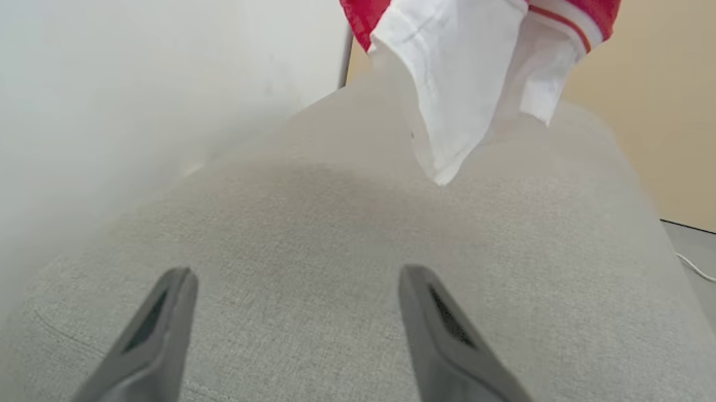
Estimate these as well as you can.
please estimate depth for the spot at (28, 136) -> 558 millimetres
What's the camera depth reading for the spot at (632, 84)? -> 1318 millimetres
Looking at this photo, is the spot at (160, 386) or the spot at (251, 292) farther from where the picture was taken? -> The spot at (251, 292)
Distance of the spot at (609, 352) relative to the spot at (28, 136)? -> 621 millimetres
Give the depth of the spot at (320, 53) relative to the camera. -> 1394 millimetres
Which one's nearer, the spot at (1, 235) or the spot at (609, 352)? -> The spot at (609, 352)
